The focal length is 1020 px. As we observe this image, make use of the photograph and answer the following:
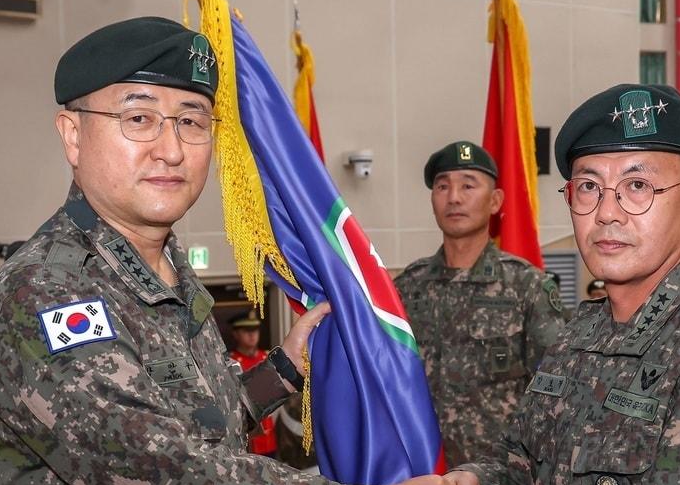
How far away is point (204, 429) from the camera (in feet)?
5.07

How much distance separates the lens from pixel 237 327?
21.2 feet

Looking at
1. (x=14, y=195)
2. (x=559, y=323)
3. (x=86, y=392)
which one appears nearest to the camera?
(x=86, y=392)

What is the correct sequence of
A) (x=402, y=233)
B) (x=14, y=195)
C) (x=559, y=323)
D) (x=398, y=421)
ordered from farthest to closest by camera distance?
(x=402, y=233) → (x=14, y=195) → (x=559, y=323) → (x=398, y=421)

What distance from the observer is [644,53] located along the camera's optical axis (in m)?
10.9

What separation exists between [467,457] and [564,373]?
5.53ft

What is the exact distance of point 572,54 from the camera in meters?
9.93

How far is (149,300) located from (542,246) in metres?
8.58

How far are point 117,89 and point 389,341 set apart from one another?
781 millimetres

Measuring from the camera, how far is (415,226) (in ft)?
30.1

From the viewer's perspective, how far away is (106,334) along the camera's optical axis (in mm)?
1469

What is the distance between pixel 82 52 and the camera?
5.42 feet

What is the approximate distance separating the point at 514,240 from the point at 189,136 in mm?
3103

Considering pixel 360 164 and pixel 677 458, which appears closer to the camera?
pixel 677 458

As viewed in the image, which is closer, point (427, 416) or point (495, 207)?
point (427, 416)

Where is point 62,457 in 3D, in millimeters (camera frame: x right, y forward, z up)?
(-391, 1434, -304)

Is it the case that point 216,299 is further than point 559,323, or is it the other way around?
point 216,299

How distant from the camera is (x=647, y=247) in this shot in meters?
1.71

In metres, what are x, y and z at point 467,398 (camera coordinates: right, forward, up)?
(0.45, 3.50, -0.55)

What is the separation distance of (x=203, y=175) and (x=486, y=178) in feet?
6.72

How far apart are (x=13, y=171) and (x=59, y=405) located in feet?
21.4

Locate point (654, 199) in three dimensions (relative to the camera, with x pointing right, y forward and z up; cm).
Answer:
(53, 171, 7)

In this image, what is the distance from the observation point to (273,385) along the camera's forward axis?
2.12 metres
